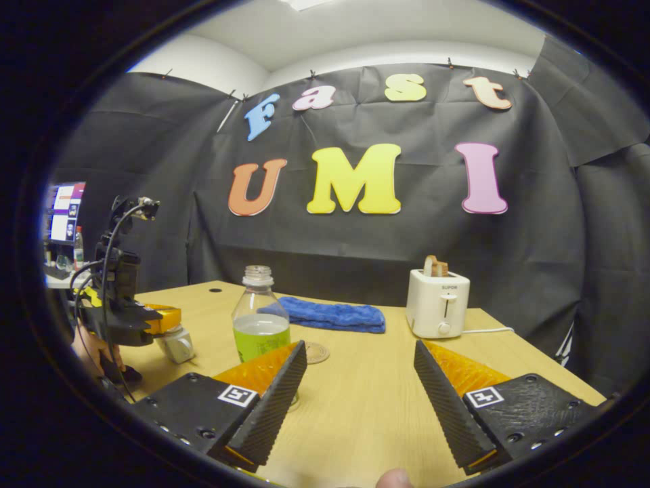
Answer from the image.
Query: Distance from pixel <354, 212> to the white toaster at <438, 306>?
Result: approximately 47.1 centimeters
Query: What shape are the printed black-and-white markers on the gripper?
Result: The markers on the gripper are square.
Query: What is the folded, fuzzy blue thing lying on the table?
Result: A blue towel or cloth.
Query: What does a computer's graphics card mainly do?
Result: It mainly renders the images and video shown on the screen.
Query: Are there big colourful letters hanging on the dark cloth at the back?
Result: Yes, colourful letters are hanging on the dark cloth.
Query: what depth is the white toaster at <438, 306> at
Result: approximately 40.3 centimeters
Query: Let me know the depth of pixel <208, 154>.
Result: approximately 121.0 centimeters
